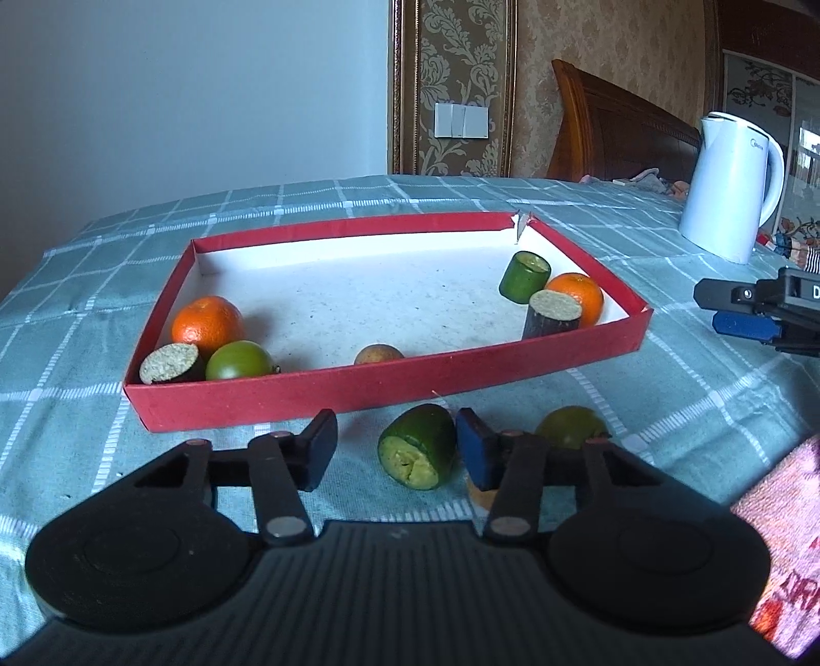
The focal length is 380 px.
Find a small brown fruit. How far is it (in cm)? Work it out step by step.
Pixel: (378, 355)
Endpoints: (356, 355), (398, 350)
Size in pixels = √((398 - 356)² + (355 - 350)²) = 42 px
Actual size ≈ 2.1 cm
Distance from the camera = focal length × actual size / size in pixels = 380 × 2.1 / 42 = 19.0 cm
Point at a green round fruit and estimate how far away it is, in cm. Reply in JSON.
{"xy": [239, 359], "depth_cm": 16.6}
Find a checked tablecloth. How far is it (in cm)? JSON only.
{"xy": [665, 369], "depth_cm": 21.2}
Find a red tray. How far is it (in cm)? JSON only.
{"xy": [389, 382], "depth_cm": 17.6}
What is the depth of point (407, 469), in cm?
14.1
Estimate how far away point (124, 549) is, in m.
0.043
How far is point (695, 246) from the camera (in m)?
0.458
